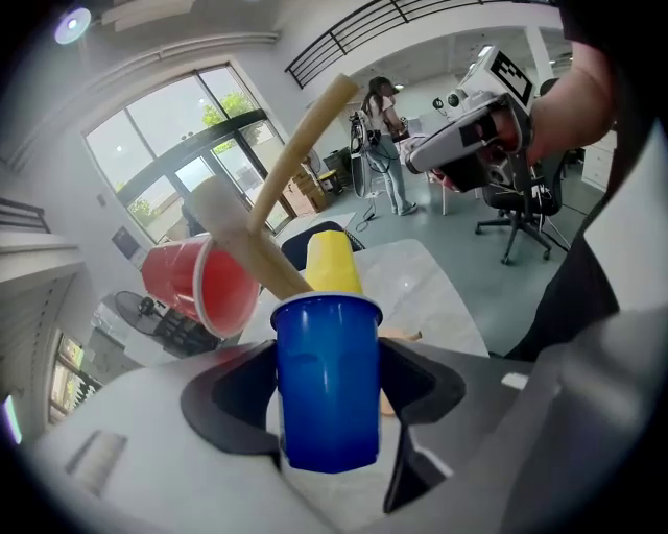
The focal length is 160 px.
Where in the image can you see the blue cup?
(327, 381)

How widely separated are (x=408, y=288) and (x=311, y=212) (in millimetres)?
3299

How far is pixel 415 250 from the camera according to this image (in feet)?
1.260

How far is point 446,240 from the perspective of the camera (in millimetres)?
1206

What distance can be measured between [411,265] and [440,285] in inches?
3.54

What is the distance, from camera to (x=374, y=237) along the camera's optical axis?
5.740ft

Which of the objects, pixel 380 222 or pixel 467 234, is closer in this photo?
pixel 467 234

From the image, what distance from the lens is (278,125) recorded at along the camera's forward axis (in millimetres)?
2912

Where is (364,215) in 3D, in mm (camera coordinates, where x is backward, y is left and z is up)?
(-2211, -521, 698)

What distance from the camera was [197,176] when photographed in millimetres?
2173

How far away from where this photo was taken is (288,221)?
3.763 metres

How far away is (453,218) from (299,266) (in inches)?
62.77

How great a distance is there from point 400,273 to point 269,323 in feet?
1.341

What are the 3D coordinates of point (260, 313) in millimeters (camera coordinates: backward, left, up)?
(-522, 245, -181)

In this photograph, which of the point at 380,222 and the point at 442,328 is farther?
the point at 380,222

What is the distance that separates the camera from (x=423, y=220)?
1.519m

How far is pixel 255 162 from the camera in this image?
9.487ft

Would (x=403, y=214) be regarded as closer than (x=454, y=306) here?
No

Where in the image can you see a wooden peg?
[273,266]
